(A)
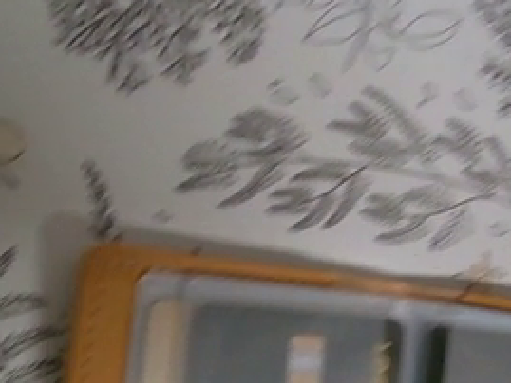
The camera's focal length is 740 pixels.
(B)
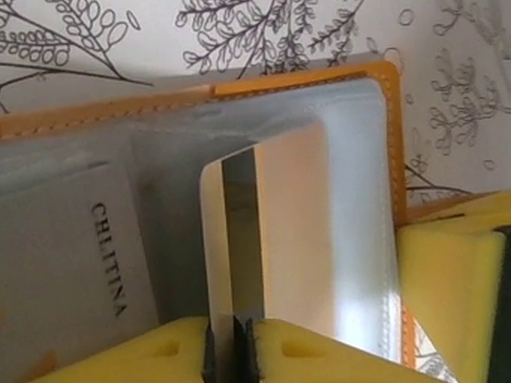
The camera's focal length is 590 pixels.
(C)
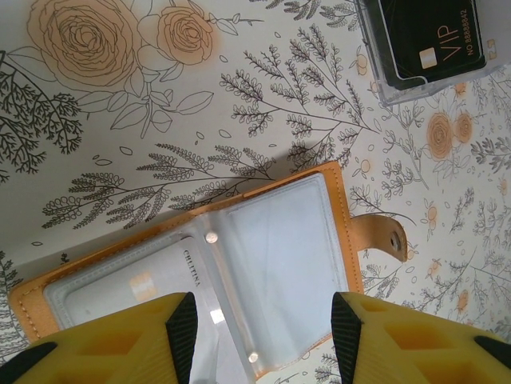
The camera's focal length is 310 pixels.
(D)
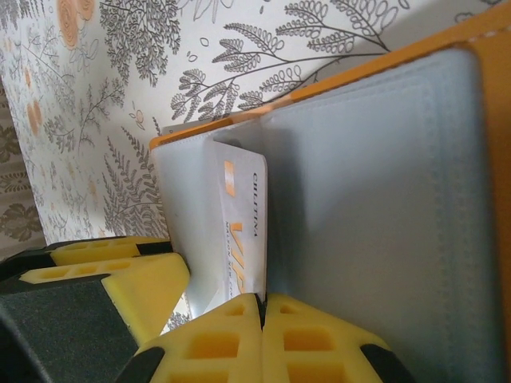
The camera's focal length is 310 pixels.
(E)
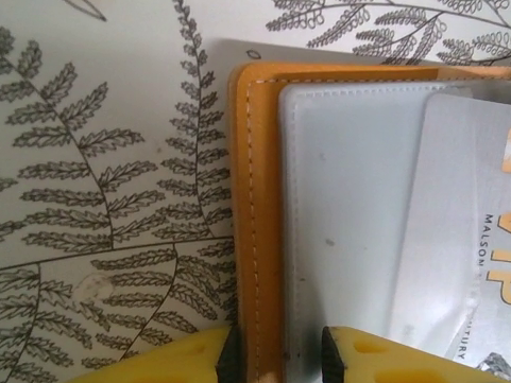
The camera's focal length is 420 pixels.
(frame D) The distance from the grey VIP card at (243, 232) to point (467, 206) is 2.4 inches.
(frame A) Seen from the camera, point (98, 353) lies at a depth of 5.2 inches.
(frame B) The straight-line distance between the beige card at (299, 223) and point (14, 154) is 2.4 inches.
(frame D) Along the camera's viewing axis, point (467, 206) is 2.3 inches out.
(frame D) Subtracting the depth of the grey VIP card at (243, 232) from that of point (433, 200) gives -1.5 inches.
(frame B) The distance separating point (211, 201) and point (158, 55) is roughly 1.2 inches.
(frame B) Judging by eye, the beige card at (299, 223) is 4.9 inches from the camera.
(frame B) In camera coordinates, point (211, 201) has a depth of 3.8 inches.
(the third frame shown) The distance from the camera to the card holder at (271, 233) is 6.2 inches.
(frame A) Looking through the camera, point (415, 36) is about 7.4 inches away.
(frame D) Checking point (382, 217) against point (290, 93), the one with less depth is point (382, 217).
